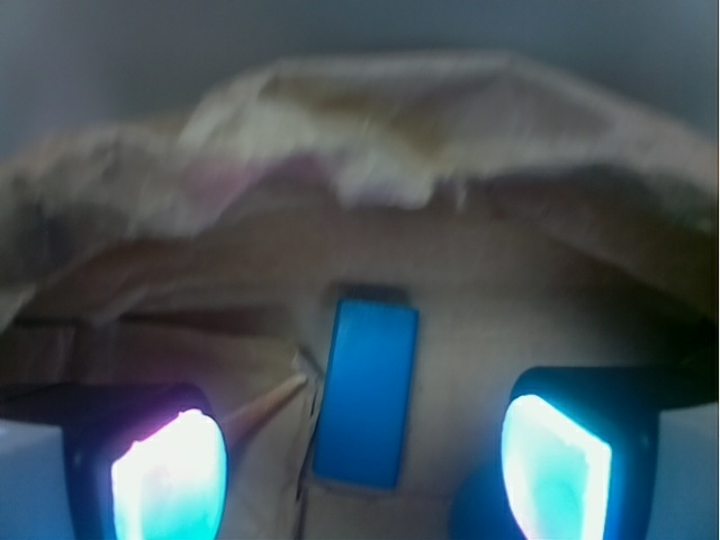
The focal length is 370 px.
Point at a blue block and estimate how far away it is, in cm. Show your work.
Pixel: (366, 389)
Edges: (352, 485), (380, 301)
Size in pixels = √((380 - 352)² + (485 - 301)²) = 186 px
True size ≈ 6.6 cm
Depth = focal length · true size / size in pixels = 370 · 6.6 / 186 = 13.1 cm
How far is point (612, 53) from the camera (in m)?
0.154
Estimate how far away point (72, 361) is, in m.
0.156
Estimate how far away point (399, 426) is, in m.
0.129
